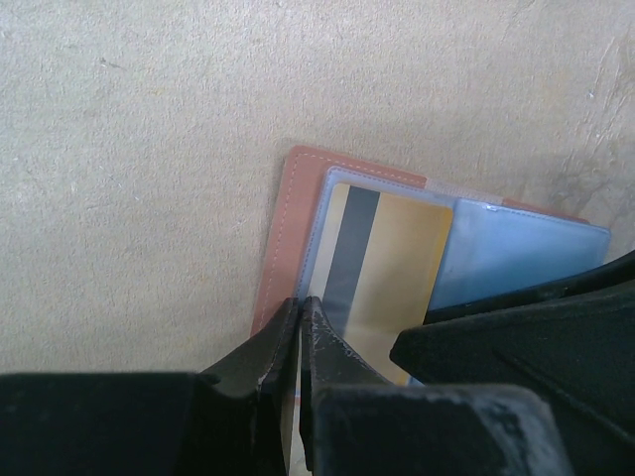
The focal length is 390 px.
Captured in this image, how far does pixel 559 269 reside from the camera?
0.564ft

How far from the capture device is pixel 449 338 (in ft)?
0.42

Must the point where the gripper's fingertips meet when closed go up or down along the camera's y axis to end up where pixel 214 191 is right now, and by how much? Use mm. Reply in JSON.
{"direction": "up", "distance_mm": 43}

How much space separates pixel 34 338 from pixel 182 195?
7.0cm

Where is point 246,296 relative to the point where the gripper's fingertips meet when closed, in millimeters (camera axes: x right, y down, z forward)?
(-21, -4, 2)

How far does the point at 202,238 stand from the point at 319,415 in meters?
0.12

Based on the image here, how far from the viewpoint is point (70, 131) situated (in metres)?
0.12

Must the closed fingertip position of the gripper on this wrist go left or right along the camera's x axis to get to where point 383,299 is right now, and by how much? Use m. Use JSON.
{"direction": "right", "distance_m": 0.033}

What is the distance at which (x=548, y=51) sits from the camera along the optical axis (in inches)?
6.84

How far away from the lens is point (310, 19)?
0.464 feet

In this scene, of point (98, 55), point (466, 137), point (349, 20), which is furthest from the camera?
point (466, 137)

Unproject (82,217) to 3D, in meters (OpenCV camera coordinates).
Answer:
(-0.081, -0.008, 0.130)

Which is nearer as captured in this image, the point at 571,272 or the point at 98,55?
the point at 98,55

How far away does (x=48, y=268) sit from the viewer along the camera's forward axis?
129mm

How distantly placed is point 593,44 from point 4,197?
0.822ft

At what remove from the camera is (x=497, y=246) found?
0.549 ft

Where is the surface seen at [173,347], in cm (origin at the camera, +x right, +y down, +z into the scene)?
(-5.6, 4.0, 14.5)

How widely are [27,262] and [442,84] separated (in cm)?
16.9

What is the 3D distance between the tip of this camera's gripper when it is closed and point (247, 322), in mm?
23

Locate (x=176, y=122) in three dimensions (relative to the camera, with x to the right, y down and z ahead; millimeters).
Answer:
(-51, -41, 134)

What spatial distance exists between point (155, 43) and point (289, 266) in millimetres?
90

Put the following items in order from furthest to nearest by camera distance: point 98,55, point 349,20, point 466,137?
point 466,137
point 349,20
point 98,55

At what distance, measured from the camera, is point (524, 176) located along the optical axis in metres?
0.18

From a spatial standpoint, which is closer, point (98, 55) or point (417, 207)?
point (98, 55)

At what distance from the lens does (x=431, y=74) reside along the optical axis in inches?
6.25

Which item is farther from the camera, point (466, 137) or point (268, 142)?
point (466, 137)
